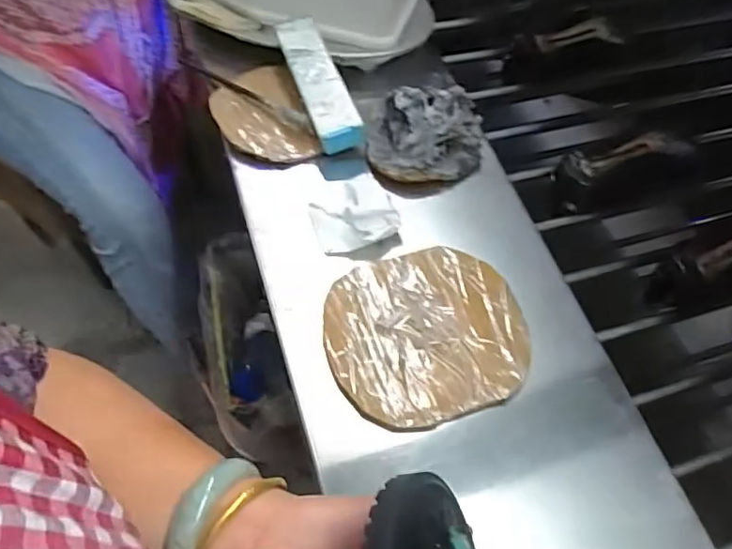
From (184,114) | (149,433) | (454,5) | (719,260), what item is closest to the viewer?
(149,433)

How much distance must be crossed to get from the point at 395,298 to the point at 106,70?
76.9 cm

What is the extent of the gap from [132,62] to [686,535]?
3.333 feet

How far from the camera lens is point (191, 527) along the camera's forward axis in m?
0.30

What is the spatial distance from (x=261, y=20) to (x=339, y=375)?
416 millimetres

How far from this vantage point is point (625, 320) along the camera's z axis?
499mm

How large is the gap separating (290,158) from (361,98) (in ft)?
0.46

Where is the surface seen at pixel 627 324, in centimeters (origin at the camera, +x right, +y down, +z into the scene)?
(23.5, 4.5, 49.0)

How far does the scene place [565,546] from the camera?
1.254 ft

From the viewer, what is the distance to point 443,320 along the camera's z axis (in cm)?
44.0

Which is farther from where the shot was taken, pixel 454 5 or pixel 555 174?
pixel 454 5

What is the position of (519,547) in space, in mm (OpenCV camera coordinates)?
(113, 200, 391)

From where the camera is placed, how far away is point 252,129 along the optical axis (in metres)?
0.57

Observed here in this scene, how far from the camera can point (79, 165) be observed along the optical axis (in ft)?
2.96

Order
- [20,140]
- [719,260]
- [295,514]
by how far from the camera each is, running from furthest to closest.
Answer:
[20,140]
[719,260]
[295,514]

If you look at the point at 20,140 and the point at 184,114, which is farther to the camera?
the point at 184,114

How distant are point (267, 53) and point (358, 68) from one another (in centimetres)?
9.0

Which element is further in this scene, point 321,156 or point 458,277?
point 321,156

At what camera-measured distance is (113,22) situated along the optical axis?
978 mm

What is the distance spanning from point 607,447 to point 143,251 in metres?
0.75

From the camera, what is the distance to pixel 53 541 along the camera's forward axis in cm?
20.4

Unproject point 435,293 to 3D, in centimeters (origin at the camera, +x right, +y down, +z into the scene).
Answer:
(5.7, 1.6, 45.5)

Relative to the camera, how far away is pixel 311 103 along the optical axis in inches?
21.51
